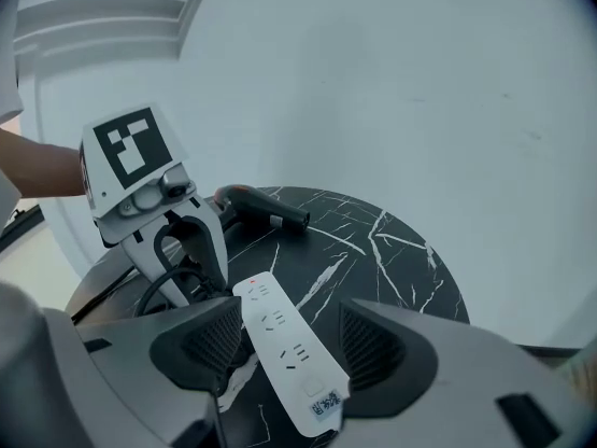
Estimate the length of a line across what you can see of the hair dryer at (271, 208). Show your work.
Actual size ≈ 17.1 cm
Edges: (220, 208), (300, 209)
Size in the image = √((300 − 220)² + (209 − 208)²) = 80 px
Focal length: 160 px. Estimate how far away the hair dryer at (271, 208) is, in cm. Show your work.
Depth = focal length × actual size / size in the image = 160 × 17.1 / 80 = 34.2 cm
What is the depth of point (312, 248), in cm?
28.9
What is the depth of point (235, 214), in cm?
33.4
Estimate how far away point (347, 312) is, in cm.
7.6
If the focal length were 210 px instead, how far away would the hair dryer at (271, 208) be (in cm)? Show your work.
Depth = focal length × actual size / size in the image = 210 × 17.1 / 80 = 44.9 cm
